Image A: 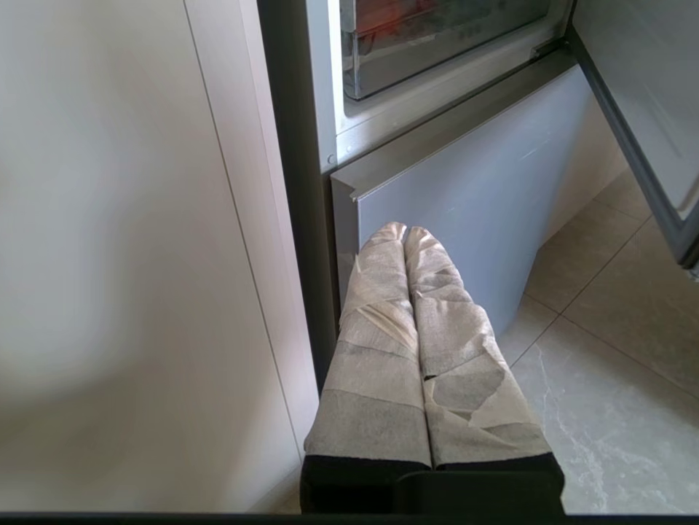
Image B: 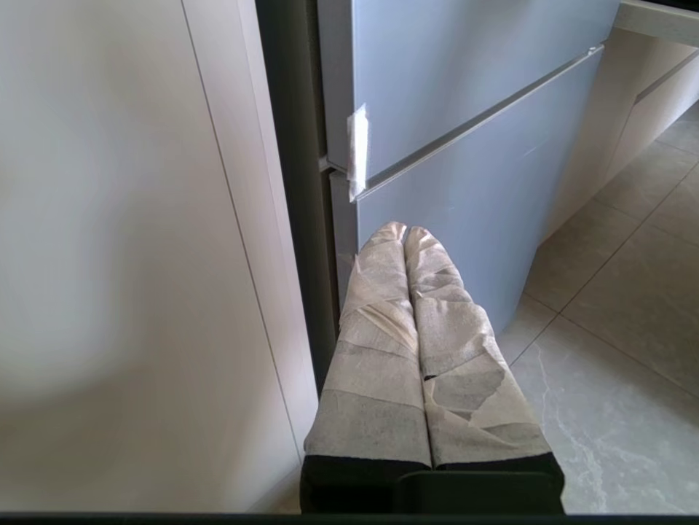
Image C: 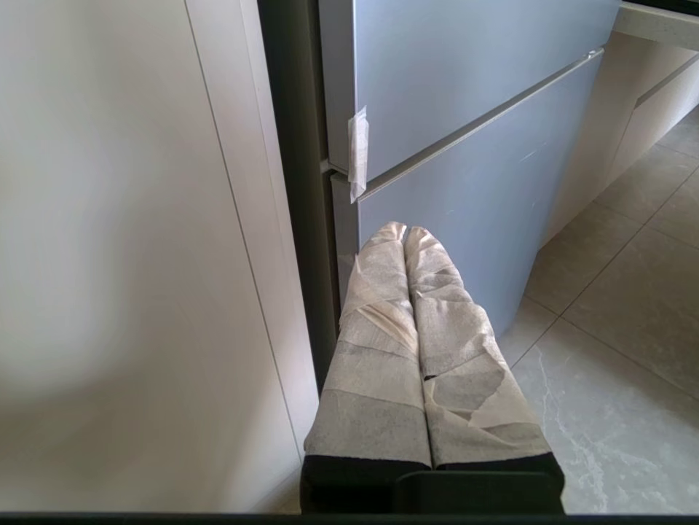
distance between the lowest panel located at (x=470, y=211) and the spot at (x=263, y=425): 49.0 centimeters
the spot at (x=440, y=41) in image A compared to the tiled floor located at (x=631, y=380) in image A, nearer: the spot at (x=440, y=41) in image A
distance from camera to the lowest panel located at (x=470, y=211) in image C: 75.9 centimeters
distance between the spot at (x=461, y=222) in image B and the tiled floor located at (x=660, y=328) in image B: 99.5 centimeters
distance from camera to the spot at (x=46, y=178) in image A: 36.9 centimeters
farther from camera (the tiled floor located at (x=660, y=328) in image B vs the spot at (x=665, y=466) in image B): the tiled floor located at (x=660, y=328) in image B
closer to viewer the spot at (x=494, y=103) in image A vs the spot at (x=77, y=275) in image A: the spot at (x=77, y=275) in image A
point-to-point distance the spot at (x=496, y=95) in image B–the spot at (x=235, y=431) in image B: 62.9 centimeters
